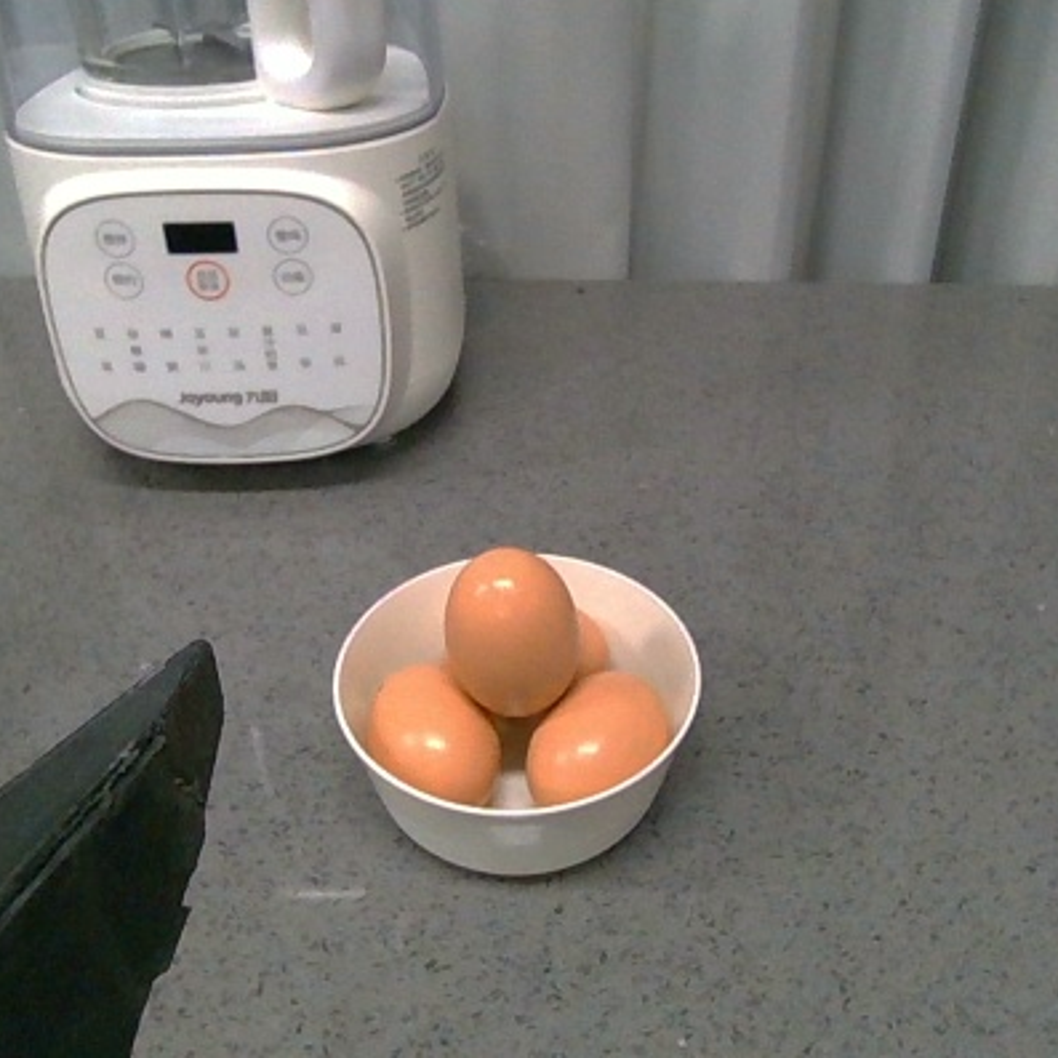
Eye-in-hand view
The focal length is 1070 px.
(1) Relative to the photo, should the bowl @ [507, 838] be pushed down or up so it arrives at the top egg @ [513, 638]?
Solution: up
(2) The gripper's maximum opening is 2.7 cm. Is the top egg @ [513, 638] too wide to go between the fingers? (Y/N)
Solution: Y
